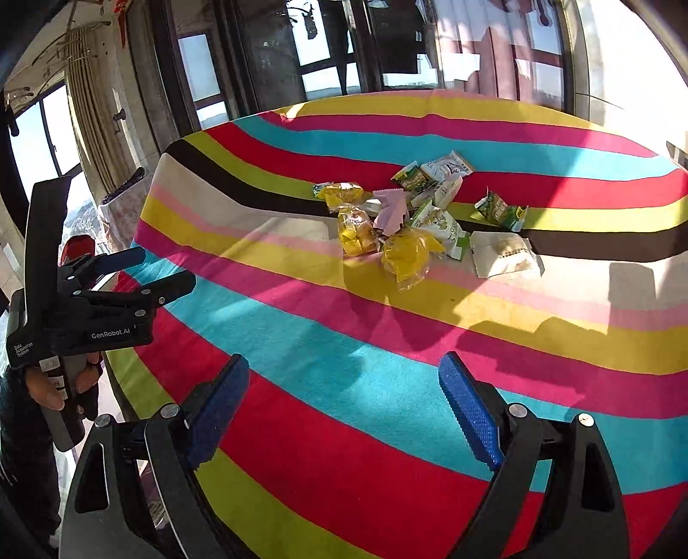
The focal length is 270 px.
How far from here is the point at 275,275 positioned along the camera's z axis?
28.7 centimetres

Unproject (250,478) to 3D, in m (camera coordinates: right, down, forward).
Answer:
(-0.061, 0.125, 0.131)

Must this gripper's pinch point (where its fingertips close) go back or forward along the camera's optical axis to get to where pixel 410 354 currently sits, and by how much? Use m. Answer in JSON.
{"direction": "forward", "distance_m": 0.057}

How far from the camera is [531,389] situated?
0.141m

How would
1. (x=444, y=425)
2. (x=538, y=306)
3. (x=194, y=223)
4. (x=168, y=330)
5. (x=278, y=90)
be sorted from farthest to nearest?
(x=278, y=90)
(x=194, y=223)
(x=168, y=330)
(x=538, y=306)
(x=444, y=425)

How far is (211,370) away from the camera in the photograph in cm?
20.2

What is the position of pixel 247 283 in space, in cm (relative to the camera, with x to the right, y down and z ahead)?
(-10.9, -0.4, 28.5)

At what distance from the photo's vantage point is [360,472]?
129 mm

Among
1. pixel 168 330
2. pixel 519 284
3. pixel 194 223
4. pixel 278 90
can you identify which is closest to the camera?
pixel 519 284

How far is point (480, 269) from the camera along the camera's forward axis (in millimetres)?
238

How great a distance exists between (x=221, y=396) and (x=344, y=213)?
23.5 centimetres

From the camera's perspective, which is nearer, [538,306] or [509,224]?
[538,306]

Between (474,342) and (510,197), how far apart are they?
23.9cm

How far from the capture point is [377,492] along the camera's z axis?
0.118 meters

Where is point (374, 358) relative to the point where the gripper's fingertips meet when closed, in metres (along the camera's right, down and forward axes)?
(0.021, 0.016, 0.060)

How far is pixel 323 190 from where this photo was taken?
1.232 feet

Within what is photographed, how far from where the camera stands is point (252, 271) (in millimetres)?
301

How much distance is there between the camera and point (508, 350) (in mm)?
170

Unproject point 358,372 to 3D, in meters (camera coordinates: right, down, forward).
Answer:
(0.010, 0.061, 0.183)

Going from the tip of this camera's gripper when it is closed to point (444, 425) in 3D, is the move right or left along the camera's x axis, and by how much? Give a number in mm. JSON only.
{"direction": "right", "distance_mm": 62}

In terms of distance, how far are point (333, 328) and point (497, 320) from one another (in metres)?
0.139

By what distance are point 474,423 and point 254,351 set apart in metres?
0.183

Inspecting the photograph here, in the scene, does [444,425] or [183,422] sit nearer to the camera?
[183,422]

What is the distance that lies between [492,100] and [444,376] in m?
0.457

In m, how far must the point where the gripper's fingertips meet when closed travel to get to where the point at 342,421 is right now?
0.058

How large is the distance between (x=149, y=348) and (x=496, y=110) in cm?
59.8
